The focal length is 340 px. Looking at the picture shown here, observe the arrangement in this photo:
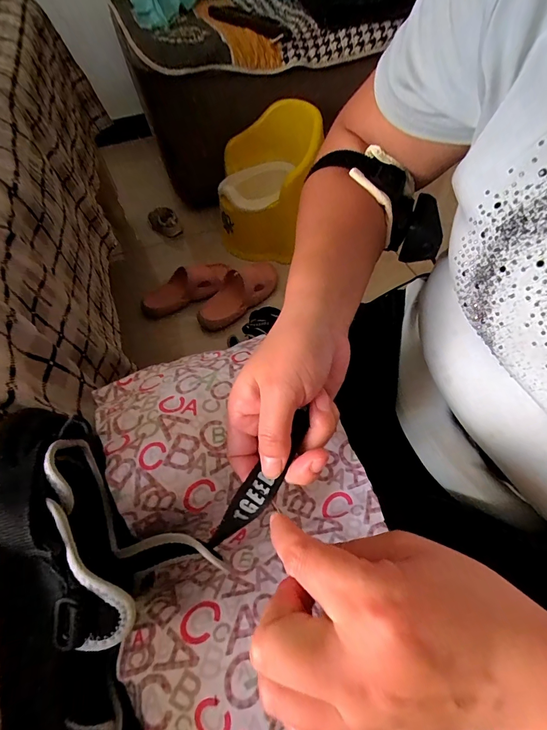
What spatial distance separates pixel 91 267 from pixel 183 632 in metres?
0.500

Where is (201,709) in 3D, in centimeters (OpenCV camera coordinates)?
(-3.7, 17.6, 17.5)

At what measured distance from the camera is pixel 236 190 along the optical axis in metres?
0.949

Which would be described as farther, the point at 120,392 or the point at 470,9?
the point at 120,392

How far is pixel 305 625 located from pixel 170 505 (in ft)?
0.404

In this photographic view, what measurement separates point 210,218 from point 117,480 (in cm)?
106.1

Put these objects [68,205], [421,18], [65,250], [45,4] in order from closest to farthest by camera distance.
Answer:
1. [421,18]
2. [65,250]
3. [68,205]
4. [45,4]

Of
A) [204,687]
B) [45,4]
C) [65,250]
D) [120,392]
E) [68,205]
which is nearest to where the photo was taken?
[204,687]

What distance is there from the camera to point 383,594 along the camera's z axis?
0.127 m

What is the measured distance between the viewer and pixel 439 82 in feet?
0.699

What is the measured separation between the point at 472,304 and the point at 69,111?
81.3 cm

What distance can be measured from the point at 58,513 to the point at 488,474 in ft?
0.923

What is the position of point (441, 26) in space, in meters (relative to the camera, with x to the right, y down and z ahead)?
(0.101, -0.204, 0.206)

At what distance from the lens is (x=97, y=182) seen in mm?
780

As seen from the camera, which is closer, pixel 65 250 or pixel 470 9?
pixel 470 9

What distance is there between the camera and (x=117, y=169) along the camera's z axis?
1136mm

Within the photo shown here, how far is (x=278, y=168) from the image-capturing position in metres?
1.077

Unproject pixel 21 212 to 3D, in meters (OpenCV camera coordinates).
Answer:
(-0.267, -0.162, 0.363)

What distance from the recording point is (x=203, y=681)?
0.180 meters

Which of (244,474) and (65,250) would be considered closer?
(244,474)

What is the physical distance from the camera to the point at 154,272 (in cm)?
107.9

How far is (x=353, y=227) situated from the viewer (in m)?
0.256

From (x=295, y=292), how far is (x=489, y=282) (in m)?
0.110
